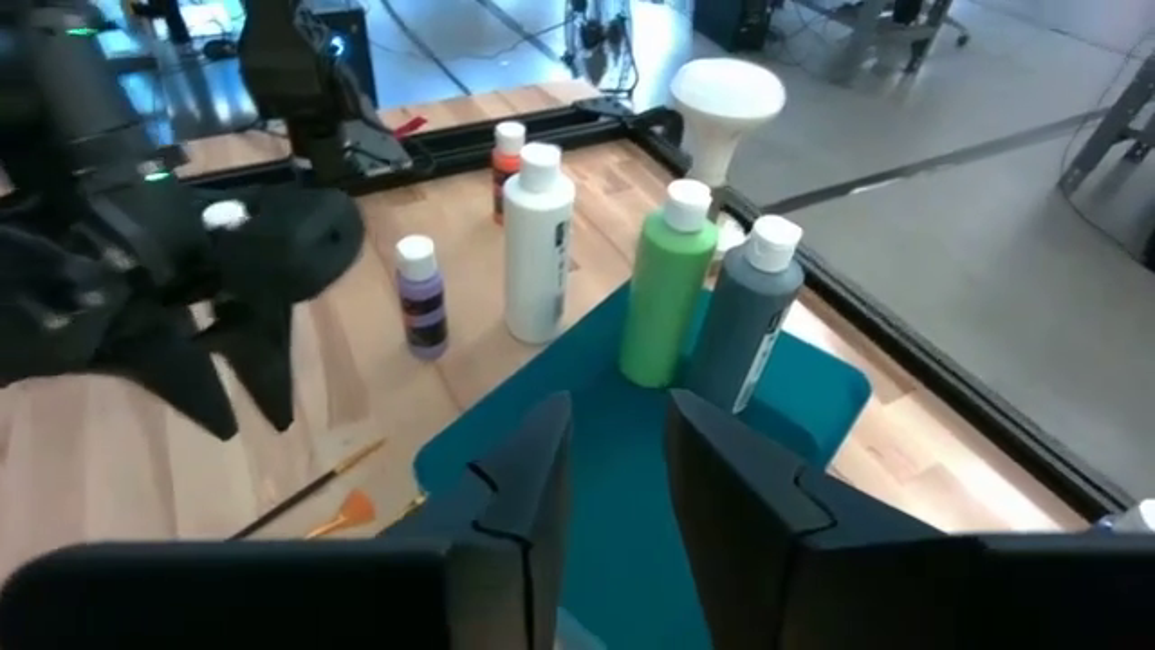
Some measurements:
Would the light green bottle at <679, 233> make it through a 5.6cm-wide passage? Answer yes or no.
yes
